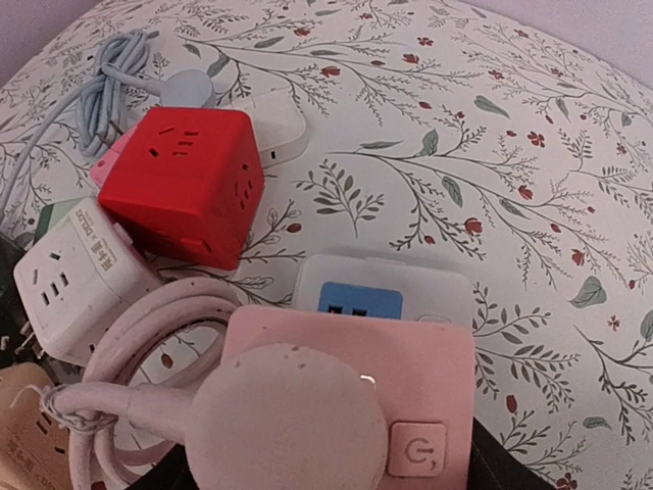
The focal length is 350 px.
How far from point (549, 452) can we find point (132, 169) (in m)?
0.25

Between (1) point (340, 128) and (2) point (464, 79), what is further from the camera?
(2) point (464, 79)

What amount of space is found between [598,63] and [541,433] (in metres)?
0.43

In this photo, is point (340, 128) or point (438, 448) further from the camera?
point (340, 128)

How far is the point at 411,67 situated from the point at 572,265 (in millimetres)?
199

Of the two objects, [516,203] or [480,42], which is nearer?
[516,203]

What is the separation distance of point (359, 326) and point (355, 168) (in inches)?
5.95

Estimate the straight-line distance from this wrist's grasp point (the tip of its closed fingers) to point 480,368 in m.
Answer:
0.10

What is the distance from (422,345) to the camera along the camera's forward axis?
7.1 cm

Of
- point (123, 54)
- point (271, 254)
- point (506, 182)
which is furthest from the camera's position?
point (123, 54)

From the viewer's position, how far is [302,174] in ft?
0.68

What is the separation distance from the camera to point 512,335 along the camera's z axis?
163 mm

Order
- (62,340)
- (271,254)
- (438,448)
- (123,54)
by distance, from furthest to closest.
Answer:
(123,54) → (271,254) → (62,340) → (438,448)

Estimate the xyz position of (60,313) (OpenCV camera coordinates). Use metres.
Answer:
(-0.107, 0.028, 0.109)

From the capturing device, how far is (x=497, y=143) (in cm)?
22.4

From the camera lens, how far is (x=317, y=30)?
289 mm

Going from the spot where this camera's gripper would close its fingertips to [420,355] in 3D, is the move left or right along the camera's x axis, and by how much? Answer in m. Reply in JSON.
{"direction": "right", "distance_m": 0.019}

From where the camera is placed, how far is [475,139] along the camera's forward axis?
22.5 centimetres

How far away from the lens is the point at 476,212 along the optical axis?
197mm

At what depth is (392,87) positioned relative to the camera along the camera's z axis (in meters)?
0.25

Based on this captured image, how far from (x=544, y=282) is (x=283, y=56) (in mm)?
263

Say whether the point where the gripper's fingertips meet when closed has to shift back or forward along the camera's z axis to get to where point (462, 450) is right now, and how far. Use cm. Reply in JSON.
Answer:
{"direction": "back", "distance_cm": 3.0}

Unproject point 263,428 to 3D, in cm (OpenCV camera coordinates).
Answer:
(-1.1, 3.1, 5.2)

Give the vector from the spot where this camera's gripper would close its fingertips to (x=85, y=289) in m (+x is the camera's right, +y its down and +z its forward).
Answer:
(-0.097, -0.035, 0.020)

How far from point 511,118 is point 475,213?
4.20 inches

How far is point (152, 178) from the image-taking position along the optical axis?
134 millimetres

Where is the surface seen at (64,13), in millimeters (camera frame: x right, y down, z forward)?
(-422, -368, 361)
